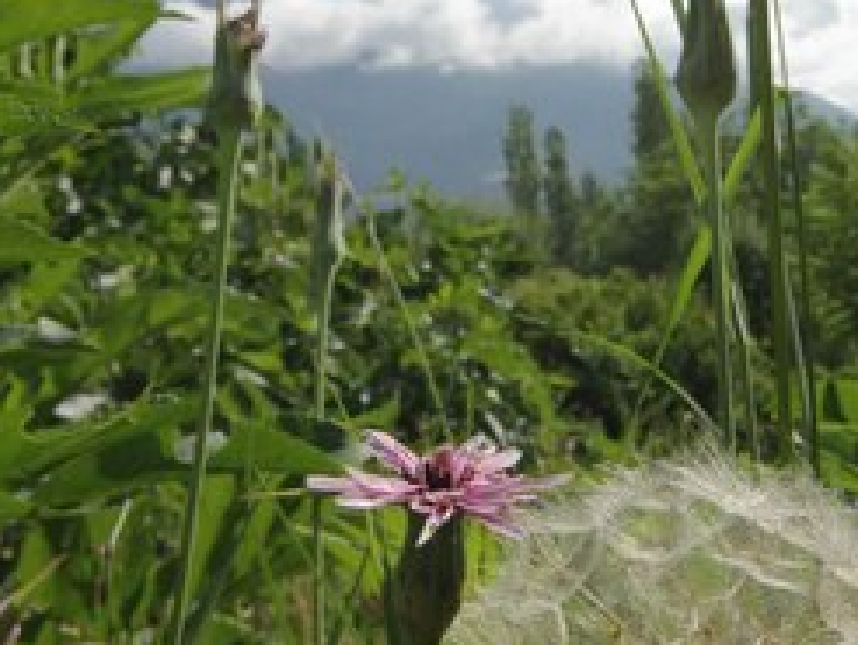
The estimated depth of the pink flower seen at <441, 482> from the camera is 40 centimeters.
